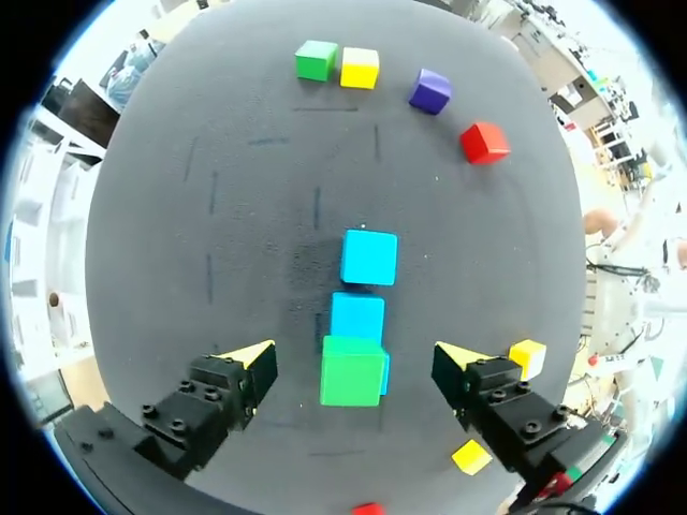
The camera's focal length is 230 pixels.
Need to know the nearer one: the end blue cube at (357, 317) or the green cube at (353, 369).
The green cube

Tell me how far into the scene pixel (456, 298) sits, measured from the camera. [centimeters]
16.8 centimeters

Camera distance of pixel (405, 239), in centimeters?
16.4 centimeters

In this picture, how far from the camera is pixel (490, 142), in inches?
5.7 inches

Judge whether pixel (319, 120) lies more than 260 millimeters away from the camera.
No

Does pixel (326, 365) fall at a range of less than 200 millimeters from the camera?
Yes

